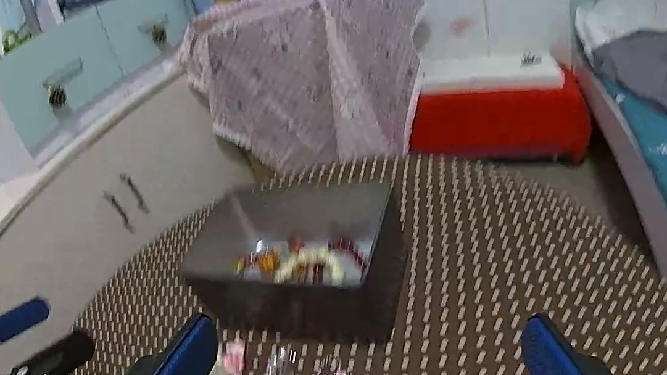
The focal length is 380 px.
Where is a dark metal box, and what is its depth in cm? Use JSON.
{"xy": [247, 221], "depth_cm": 32.1}
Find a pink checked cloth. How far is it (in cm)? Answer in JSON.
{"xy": [309, 76], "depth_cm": 98.3}
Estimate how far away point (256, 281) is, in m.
0.22
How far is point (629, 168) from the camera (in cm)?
88.0
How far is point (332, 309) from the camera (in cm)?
22.1
